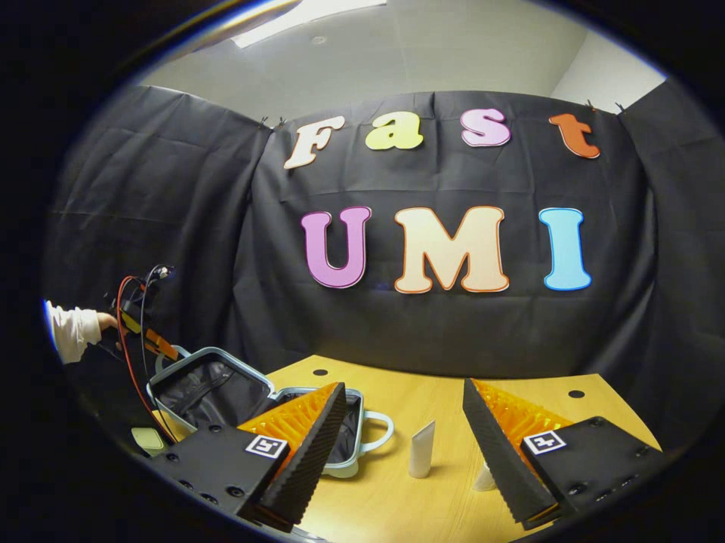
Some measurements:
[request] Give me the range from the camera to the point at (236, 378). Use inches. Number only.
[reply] 21.8
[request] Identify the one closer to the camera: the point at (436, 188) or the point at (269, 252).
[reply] point at (436, 188)
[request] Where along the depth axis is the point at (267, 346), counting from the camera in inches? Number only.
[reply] 42.6
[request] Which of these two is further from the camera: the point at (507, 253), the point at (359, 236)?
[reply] point at (359, 236)
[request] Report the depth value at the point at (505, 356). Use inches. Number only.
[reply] 25.9
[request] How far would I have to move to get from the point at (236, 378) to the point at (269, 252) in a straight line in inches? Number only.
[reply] 26.4
